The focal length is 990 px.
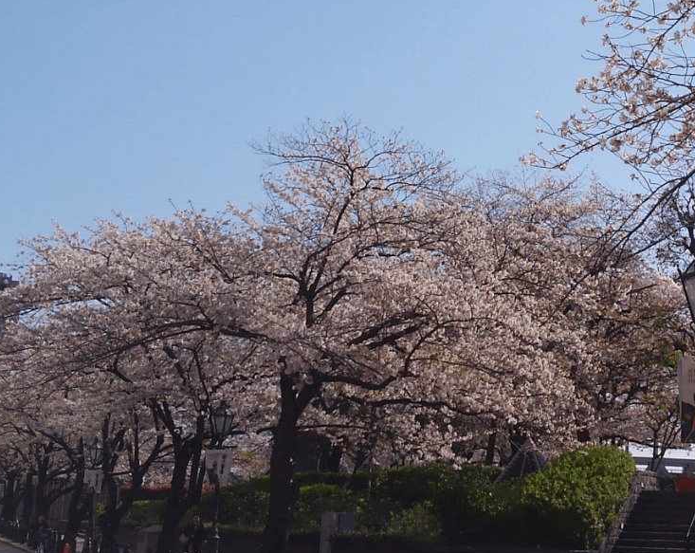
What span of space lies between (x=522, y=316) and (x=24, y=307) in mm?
10172

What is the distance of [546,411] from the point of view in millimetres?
19991

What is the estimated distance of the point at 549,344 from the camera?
2433 centimetres

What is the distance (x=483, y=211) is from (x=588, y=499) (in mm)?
13426

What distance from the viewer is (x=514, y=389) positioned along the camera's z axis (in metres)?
19.5

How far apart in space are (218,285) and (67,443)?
30998mm

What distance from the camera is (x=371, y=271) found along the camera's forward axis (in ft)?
60.1

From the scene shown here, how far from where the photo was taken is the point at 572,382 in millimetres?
22182

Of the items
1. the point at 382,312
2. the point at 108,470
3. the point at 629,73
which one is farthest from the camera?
the point at 108,470

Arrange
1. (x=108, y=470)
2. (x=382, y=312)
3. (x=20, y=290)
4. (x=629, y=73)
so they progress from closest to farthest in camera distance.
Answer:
(x=629, y=73)
(x=382, y=312)
(x=20, y=290)
(x=108, y=470)

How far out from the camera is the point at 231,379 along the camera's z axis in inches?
802

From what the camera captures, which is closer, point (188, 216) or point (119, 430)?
point (188, 216)

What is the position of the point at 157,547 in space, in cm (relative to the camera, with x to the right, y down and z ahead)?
(-461, 659, 2440)

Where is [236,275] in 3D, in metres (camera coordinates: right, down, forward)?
(-2.17, -0.02, 19.44)

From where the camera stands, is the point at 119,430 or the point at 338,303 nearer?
the point at 338,303

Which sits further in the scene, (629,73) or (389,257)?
(389,257)

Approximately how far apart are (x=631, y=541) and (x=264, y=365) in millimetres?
9394

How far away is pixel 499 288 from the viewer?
21.1 m

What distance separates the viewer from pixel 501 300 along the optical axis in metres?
19.4

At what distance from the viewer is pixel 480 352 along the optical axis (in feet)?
62.0

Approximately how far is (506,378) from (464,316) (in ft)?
6.61

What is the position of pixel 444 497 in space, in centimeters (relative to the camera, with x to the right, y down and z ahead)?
(223, 510, 2288)

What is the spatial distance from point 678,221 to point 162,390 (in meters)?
16.6
